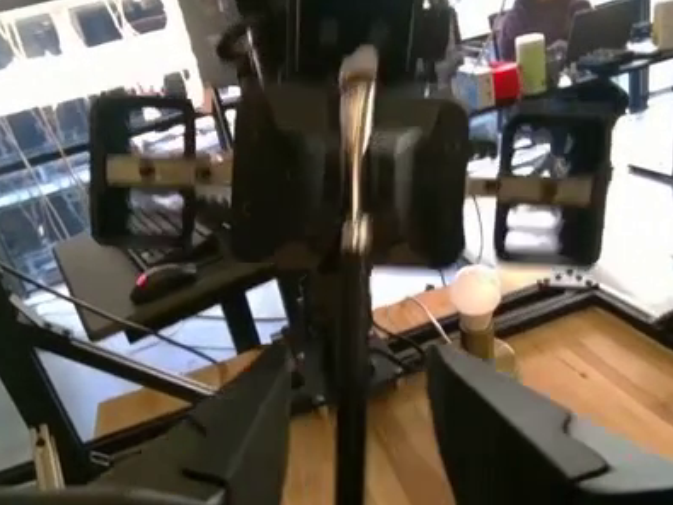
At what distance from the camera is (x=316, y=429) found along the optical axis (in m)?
0.673

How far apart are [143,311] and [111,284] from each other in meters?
0.180

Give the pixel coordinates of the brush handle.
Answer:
(346, 388)

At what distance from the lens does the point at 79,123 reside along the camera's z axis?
3.272m

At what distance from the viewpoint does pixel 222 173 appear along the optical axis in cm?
19.4

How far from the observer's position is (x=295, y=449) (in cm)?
64.6

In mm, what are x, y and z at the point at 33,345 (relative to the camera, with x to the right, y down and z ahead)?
(-327, 100, 576)

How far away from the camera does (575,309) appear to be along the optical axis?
78.6cm

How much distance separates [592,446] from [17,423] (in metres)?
2.717

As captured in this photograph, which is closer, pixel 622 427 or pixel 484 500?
pixel 484 500

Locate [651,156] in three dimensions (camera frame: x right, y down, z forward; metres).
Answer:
(1.910, -0.583, 3.430)

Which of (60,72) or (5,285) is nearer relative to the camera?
(5,285)

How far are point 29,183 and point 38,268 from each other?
0.556 meters

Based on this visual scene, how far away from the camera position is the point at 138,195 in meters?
0.202

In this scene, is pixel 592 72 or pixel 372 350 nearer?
pixel 372 350

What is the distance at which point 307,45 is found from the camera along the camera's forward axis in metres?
0.208

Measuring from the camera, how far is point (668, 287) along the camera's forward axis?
7.457ft

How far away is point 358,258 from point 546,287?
0.769 m
